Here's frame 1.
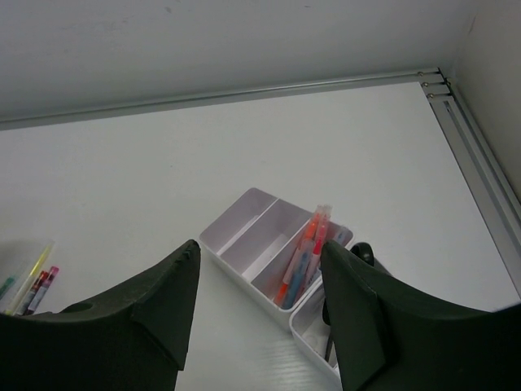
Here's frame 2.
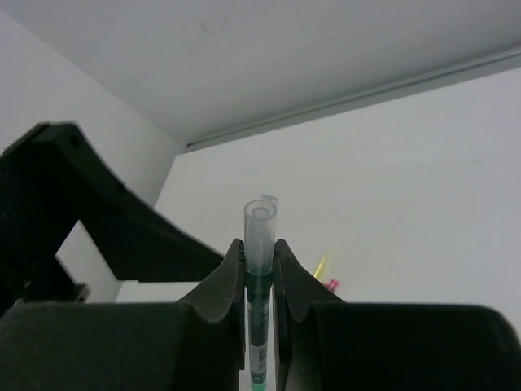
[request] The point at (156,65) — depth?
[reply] 0.675 m
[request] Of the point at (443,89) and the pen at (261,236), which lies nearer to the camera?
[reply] The pen at (261,236)
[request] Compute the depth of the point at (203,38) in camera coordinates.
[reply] 0.581 m
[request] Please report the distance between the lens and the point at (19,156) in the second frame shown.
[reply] 0.136 m
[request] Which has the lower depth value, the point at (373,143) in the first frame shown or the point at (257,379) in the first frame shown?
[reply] The point at (257,379) in the first frame shown
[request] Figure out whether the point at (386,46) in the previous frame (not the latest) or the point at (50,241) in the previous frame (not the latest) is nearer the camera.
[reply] The point at (50,241) in the previous frame (not the latest)
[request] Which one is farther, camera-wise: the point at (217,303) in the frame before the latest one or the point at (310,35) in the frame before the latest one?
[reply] The point at (310,35) in the frame before the latest one
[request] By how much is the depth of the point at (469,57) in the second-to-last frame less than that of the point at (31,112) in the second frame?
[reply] 0.115 m
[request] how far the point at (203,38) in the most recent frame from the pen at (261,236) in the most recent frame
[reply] 0.567 m
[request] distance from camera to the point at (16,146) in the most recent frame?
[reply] 0.135 m
